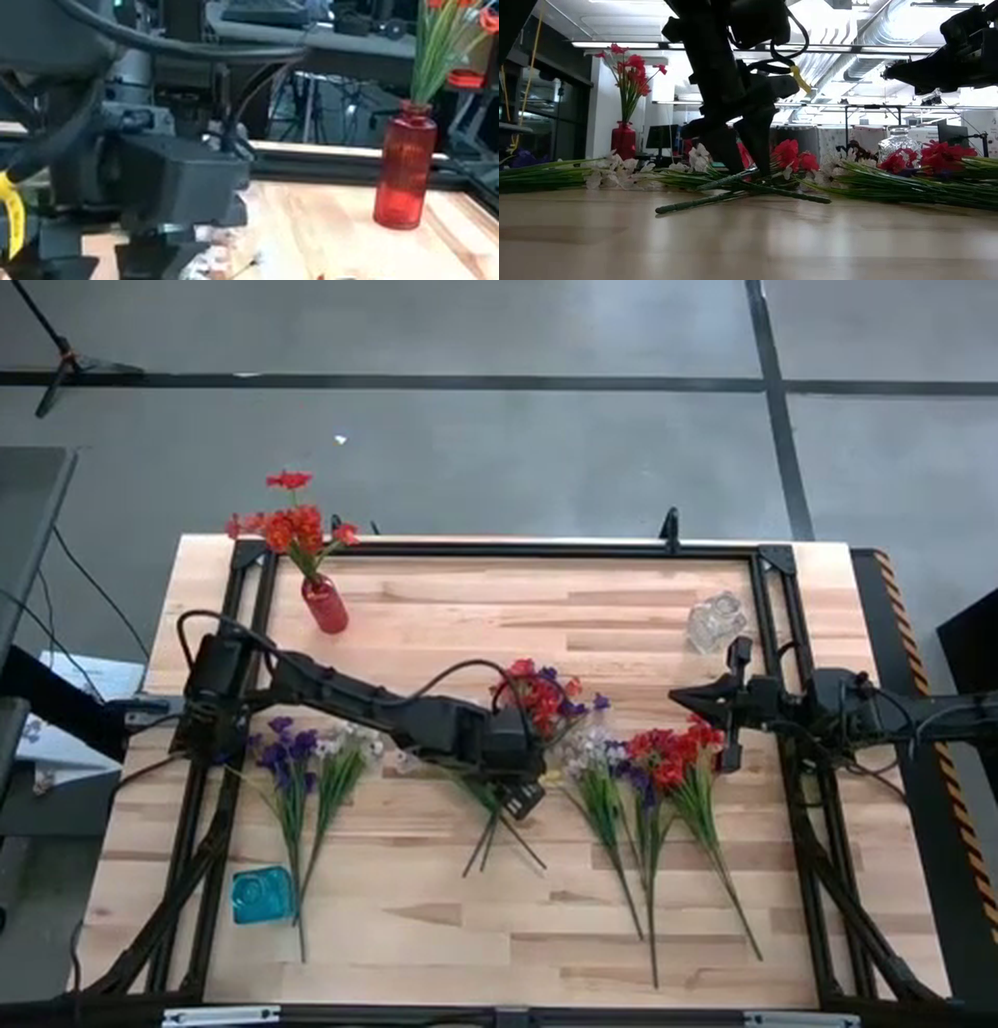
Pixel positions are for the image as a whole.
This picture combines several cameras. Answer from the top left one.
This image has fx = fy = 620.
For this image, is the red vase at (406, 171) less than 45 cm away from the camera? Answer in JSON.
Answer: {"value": false}
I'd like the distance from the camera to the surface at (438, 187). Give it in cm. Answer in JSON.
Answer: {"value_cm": 79.0}
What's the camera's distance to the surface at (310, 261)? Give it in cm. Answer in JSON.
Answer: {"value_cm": 55.2}
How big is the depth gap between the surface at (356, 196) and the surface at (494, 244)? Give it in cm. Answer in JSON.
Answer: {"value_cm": 10.9}
